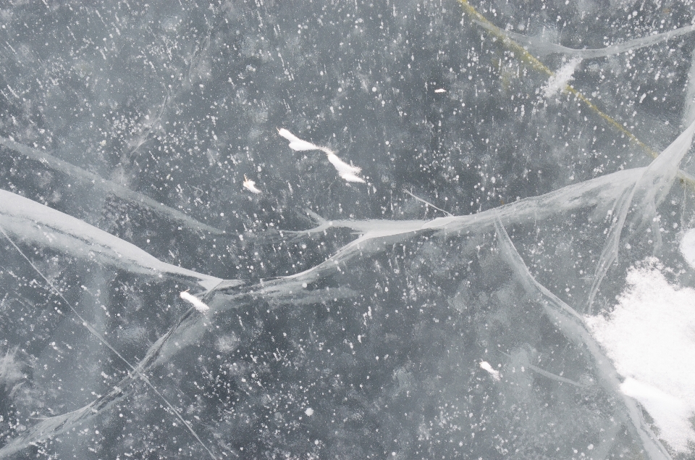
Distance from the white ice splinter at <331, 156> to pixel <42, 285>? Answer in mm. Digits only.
488

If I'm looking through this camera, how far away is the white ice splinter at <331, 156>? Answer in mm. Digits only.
902

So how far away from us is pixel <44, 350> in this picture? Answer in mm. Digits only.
917

